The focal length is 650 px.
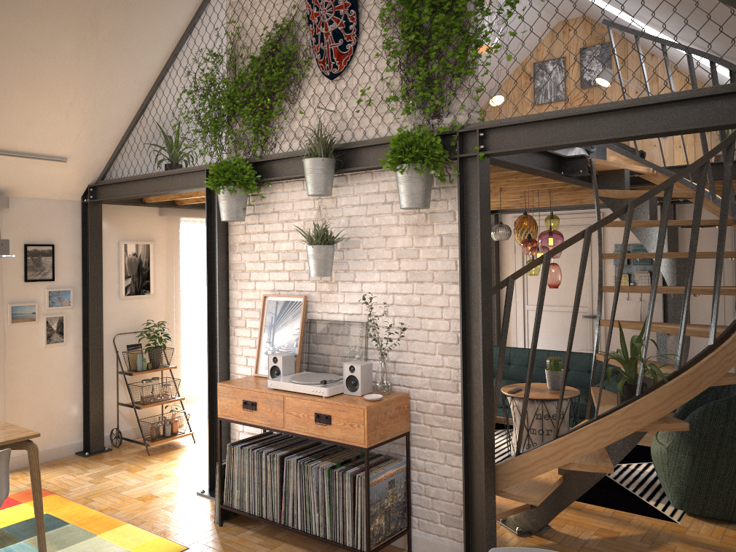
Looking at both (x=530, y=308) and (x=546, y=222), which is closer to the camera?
(x=546, y=222)

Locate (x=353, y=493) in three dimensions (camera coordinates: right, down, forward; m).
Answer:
(-0.08, 1.23, 3.72)

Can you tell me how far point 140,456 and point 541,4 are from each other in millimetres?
6556

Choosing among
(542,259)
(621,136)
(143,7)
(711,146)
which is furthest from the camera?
(711,146)

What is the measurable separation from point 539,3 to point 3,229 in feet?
20.3

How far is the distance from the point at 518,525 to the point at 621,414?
51.3 inches

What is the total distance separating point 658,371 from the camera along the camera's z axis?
11.4ft

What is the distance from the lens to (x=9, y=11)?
428cm

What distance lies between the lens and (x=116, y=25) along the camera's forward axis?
4.80 metres

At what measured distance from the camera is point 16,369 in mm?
5671

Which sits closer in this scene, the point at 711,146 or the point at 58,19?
the point at 58,19

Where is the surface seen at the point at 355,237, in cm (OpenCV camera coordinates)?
(-8, -26, 421)

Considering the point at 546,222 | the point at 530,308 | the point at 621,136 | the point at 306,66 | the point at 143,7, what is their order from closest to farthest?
the point at 621,136, the point at 306,66, the point at 143,7, the point at 546,222, the point at 530,308

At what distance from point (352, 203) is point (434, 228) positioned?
2.14ft

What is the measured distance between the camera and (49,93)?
497cm

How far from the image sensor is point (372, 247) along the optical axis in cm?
413

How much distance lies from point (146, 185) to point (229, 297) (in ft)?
4.50

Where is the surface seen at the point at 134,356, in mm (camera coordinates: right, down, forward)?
(-2291, 787, 6380)

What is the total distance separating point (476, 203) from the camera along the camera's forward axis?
3.62m

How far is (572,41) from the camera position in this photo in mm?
7987

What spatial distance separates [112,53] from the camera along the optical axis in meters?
4.97

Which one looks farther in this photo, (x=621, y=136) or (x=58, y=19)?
(x=58, y=19)

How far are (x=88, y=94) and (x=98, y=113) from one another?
0.80ft
